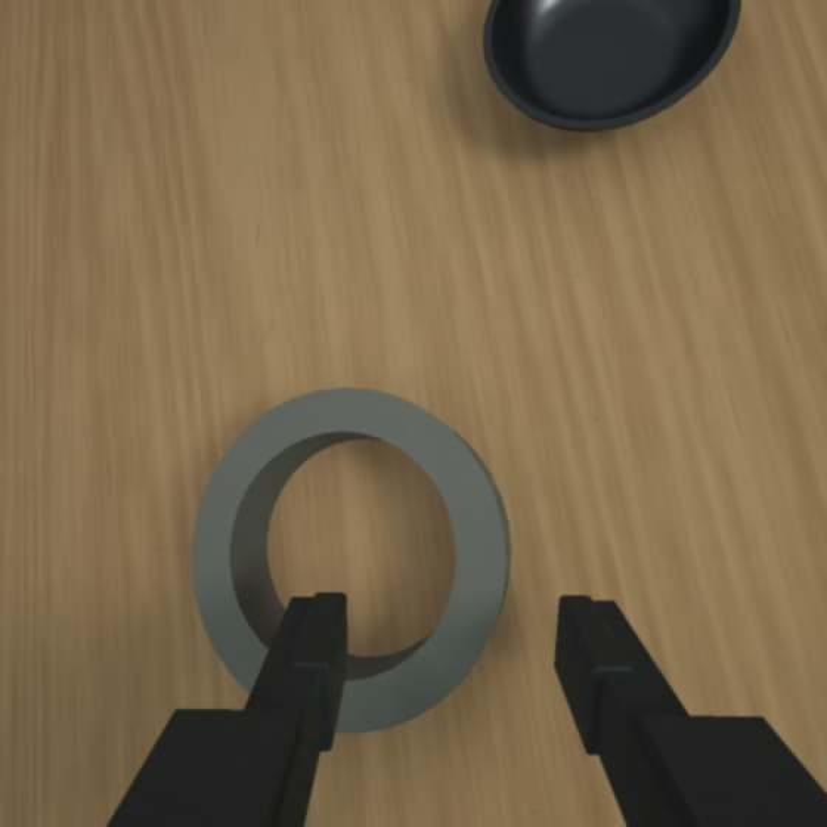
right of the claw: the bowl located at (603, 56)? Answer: yes
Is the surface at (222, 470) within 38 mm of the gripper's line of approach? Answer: no
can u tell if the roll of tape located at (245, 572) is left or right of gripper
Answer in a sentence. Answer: From the hand's current position, the roll of tape located at (245, 572) is to the left.
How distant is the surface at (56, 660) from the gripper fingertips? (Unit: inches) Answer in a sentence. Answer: Right now, the surface at (56, 660) is 7 in from the gripper tips.
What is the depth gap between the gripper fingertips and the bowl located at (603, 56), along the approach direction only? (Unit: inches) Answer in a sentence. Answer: The gripper's remaining advance to be level with the bowl located at (603, 56) is 3 in.
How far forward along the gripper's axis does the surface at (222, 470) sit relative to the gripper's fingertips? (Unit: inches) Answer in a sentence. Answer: The forward distance from the fingertips along the tool axis to the surface at (222, 470) is 2 in.
